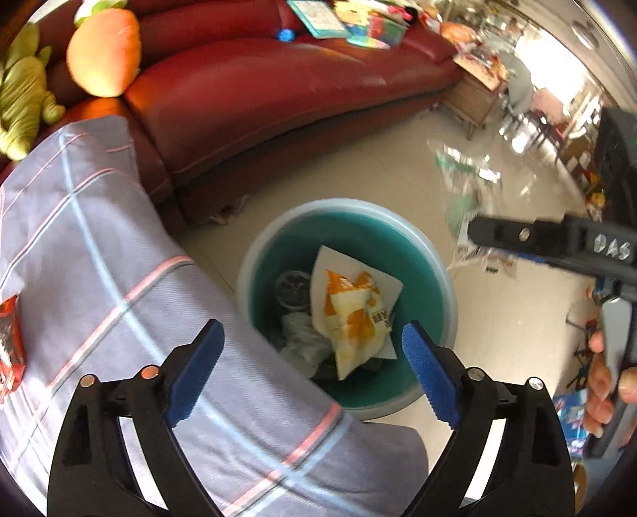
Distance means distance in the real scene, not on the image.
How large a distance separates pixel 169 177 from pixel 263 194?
44.1 cm

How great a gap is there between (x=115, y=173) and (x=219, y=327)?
0.746 feet

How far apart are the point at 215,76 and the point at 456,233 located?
58.4 cm

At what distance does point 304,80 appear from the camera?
0.477 metres

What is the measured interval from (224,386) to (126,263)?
0.113 metres

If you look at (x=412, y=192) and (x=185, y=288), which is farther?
(x=412, y=192)

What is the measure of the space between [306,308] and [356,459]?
0.659 feet

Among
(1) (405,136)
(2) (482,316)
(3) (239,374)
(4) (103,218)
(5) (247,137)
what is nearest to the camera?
(3) (239,374)

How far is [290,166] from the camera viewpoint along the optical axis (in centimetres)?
68.6

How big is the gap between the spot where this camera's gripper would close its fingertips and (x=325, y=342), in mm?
131

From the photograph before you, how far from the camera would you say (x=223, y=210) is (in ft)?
2.331

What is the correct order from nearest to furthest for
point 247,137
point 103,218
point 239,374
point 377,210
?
point 239,374 < point 103,218 < point 377,210 < point 247,137

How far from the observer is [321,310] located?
26.0 cm

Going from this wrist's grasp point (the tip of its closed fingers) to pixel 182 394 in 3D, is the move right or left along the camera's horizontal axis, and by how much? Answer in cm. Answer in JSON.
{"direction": "left", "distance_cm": 4.2}

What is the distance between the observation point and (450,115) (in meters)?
1.446

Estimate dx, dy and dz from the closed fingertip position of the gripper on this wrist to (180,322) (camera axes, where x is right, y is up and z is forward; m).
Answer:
(-0.082, -0.006, 0.004)

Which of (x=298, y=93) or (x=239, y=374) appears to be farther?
(x=298, y=93)

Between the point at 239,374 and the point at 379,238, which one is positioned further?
the point at 379,238

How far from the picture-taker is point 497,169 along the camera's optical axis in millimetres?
1277

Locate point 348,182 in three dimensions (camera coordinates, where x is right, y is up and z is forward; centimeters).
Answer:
(14.1, 29.0, 89.6)

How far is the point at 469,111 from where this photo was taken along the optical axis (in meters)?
1.179

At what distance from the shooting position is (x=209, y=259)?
66.4 centimetres

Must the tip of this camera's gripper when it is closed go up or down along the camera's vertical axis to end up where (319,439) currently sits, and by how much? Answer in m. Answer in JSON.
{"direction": "down", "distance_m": 0.073}

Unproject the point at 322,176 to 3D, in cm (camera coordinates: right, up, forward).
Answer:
(4.3, 30.6, 88.2)

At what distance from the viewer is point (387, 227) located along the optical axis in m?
0.282

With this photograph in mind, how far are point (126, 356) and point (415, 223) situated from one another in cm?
93.3

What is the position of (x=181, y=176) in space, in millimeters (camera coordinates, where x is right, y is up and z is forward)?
(-242, 153, 392)
